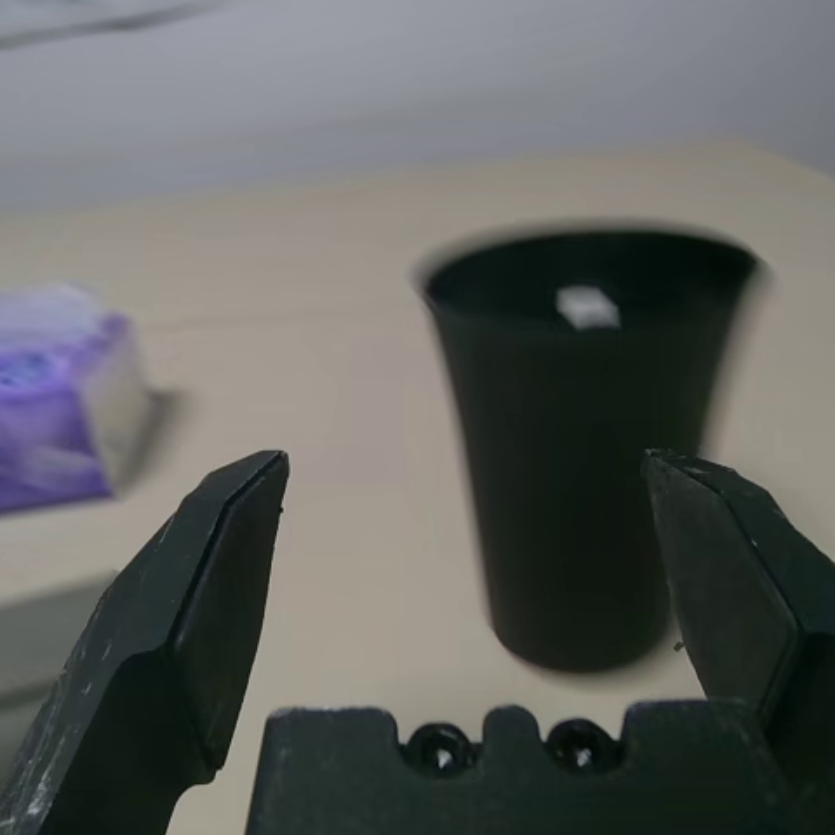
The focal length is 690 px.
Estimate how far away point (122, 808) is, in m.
0.071
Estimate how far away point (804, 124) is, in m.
1.043
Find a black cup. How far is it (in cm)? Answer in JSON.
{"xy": [583, 338], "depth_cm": 13.7}
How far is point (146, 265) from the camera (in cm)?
71.0
